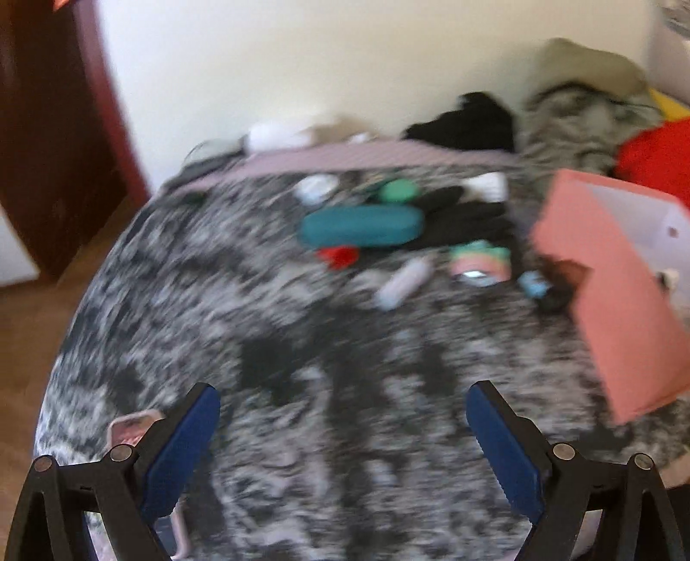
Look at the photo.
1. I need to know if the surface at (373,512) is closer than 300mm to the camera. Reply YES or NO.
YES
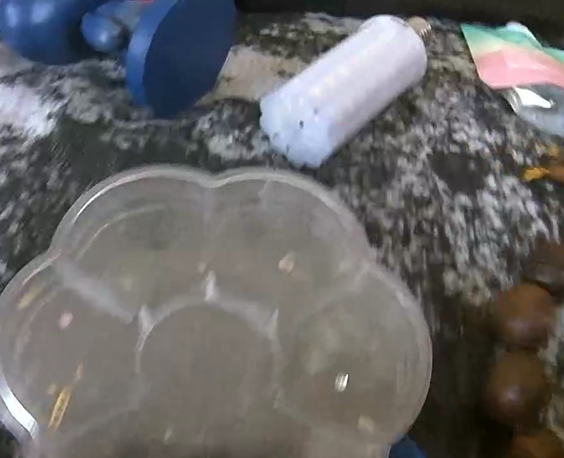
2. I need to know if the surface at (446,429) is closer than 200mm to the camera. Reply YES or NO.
YES
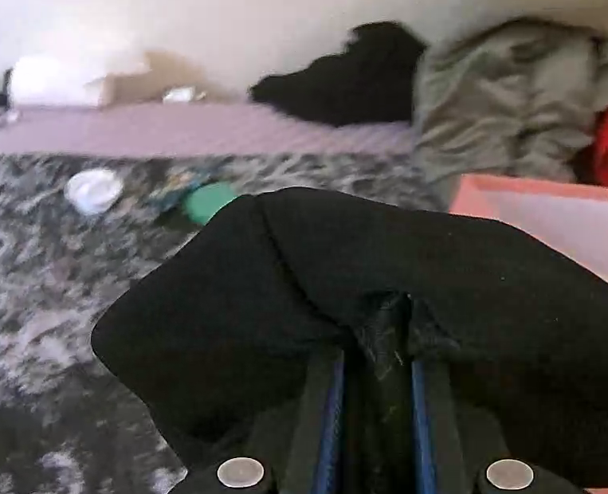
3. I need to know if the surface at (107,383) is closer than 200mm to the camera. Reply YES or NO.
NO
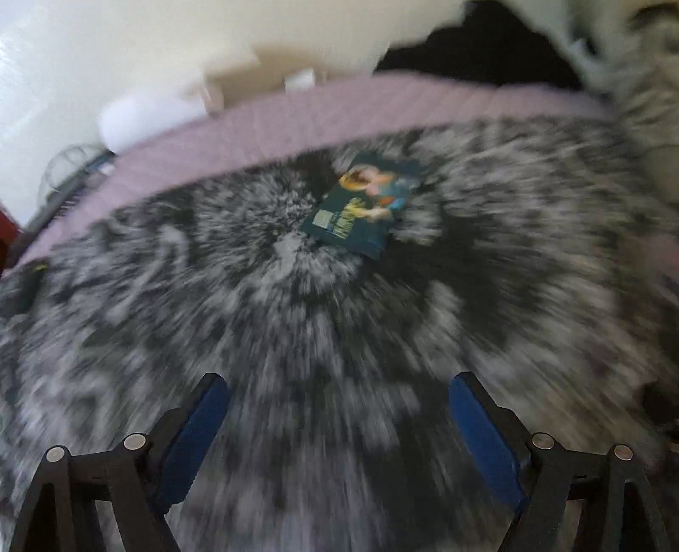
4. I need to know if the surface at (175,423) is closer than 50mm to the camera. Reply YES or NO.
NO
